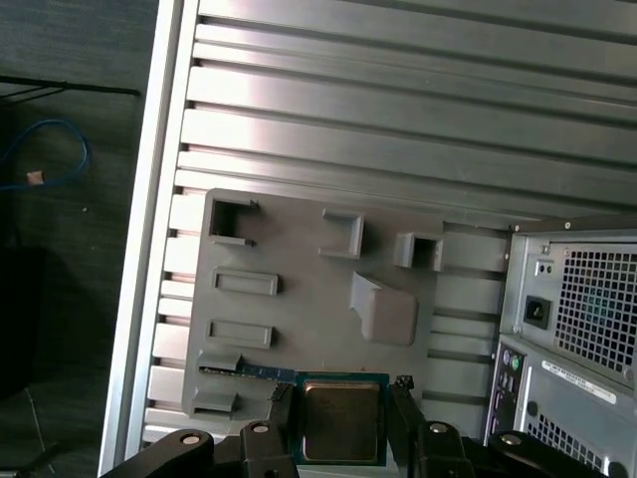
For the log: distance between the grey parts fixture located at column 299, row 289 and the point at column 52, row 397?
Looks like 1.226 meters.
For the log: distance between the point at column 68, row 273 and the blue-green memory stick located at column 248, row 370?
Looks like 1.096 meters.
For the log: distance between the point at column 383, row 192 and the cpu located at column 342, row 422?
Looks like 0.250 meters.
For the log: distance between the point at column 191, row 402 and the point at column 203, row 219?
Looks like 0.159 meters.
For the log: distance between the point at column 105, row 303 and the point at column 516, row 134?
Looks like 1.202 meters.
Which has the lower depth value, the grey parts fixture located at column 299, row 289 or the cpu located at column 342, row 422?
I'd say the cpu.
